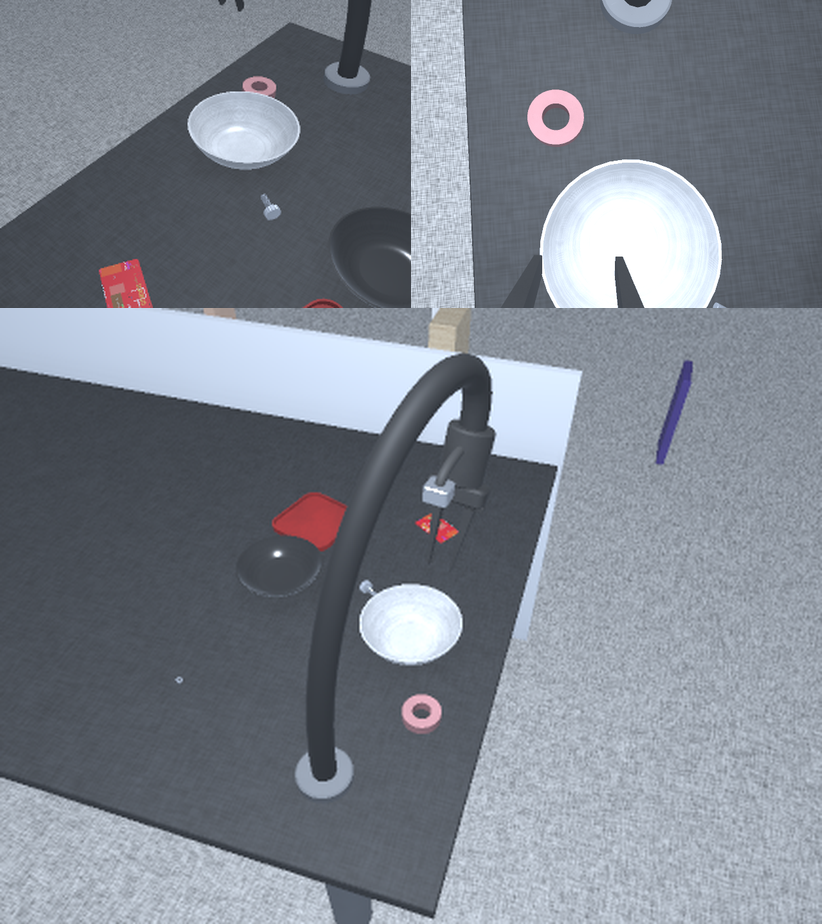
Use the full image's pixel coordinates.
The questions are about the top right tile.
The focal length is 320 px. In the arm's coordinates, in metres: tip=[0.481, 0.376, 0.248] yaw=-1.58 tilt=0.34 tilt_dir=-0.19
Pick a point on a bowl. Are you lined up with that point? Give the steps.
Bowl: pixel (635, 230)
Going straight down, the gripper lands at: (574, 224)
Error right in the image ≈ 0.070 m
Error up in the image ≈ -0.006 m
Image right, in the arm's axes = (cos(yaw), sin(yaw)) = (cos(-1.58), sin(-1.58)) = (-0.009, -1.000)
Image up, in the arm's axes = (-sin(yaw), cos(yaw)) = (1.000, -0.009)
Move = error right × image right + error up × image up = 0.070 × (-0.009, -1.000) + (-0.006) × (1.000, -0.009) = (-0.007, -0.070) m
Goal = tip + move = (0.481, 0.376) + (-0.007, -0.070) = (0.474, 0.306) m
Length of the move = √((-0.007)² + (-0.070)²) = 0.070 m
Lined up (within 0.02 m)? 0.070 ≥ 0.02, so no
